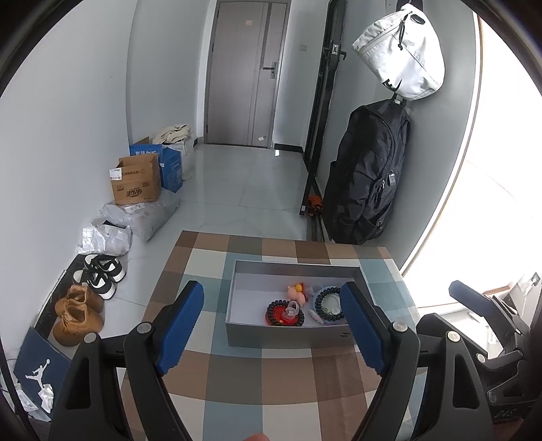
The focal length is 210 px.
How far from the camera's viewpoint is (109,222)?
0.876 meters

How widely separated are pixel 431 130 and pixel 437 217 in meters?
0.217

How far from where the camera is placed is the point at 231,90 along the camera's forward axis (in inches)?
78.13

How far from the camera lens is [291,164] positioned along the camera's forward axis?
2.059 m

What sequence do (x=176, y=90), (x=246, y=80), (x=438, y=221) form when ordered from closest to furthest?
(x=438, y=221)
(x=176, y=90)
(x=246, y=80)

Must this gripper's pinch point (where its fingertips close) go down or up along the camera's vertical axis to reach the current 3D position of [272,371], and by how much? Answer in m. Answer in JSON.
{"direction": "down", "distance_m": 0.132}

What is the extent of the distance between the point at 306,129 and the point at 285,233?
1715 millimetres

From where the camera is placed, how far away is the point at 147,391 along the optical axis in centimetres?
4.1

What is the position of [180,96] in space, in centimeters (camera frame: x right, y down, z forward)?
(-85.8, -128.9, 155.8)

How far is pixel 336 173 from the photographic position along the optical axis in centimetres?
62.6

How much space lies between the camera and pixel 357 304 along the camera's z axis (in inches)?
3.50

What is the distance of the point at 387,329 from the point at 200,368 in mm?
220

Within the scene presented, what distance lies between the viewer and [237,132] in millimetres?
2314

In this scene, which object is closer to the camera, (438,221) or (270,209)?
(438,221)

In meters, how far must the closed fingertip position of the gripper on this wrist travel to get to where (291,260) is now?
0.247

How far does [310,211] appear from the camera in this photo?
4.085 feet

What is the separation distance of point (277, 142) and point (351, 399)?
2.563 m

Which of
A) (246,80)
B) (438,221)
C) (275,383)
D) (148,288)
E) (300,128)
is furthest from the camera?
(300,128)

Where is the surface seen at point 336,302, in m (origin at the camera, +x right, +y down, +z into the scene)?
(0.095, 0.101, 0.276)

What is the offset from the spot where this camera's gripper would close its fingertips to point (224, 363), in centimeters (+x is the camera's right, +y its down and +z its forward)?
(-5.5, 12.3, 7.9)

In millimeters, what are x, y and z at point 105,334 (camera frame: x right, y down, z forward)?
(-608, 380, 519)

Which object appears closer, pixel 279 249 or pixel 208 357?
pixel 208 357

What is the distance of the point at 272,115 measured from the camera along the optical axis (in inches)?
85.73

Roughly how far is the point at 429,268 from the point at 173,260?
66.7 centimetres

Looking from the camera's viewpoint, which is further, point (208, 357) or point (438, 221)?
point (438, 221)

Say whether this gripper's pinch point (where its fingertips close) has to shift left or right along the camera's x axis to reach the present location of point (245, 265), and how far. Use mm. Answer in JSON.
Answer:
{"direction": "left", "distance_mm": 33}

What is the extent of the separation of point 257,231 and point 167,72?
1.500m
